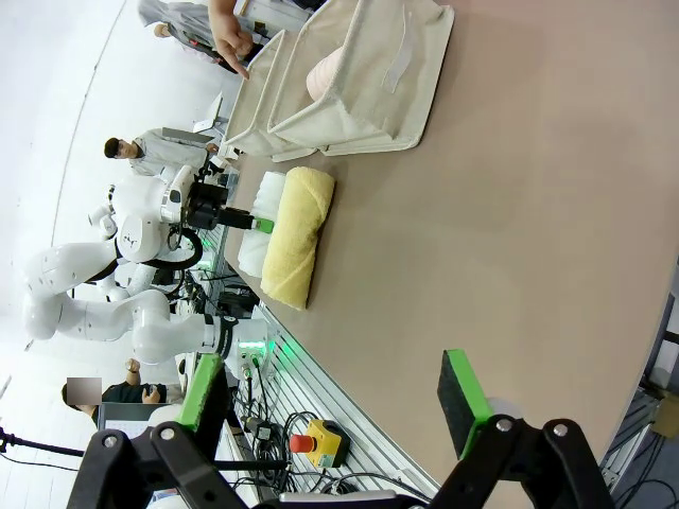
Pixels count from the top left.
What's the spatial distance between point 272,54 and the yellow towel located at 292,234? No need to be exact.
47 cm
For the log: distance between point 604,46 and point 208,74? No need to be exact.
526 cm
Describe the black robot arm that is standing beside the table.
The robot arm beside the table is mostly white, not black.
Depth of the yellow towel located at 292,234 from the viewer? No need to be exact.
58 cm
Length of the straight line joining point 275,150 and point 50,66? No need to be exact.
490 cm
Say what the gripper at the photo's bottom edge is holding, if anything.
Nothing, it is open and empty.
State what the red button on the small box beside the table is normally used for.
It is normally pressed to stop a machine quickly in an emergency.
